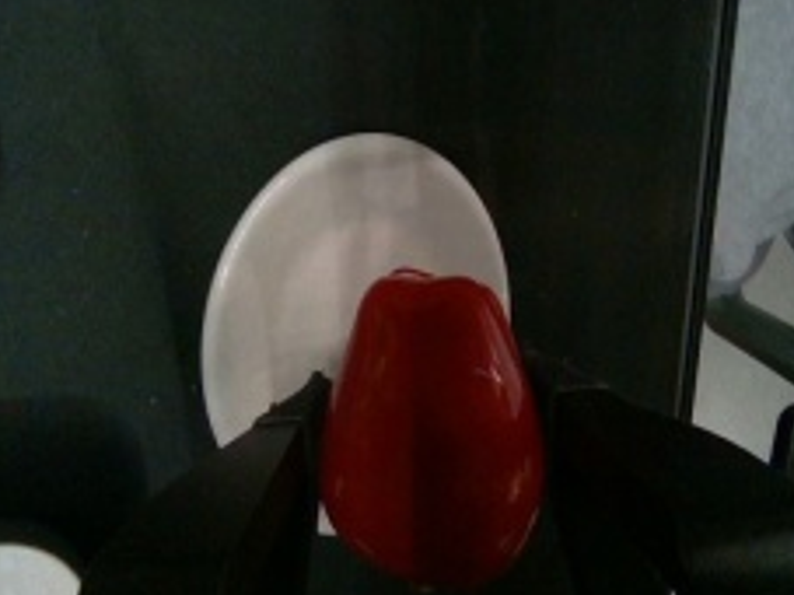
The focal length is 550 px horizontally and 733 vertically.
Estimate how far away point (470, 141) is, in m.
0.198
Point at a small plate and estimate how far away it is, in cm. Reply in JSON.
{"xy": [344, 271], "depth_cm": 17.8}
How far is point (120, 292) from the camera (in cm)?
16.4
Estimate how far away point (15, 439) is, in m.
0.163
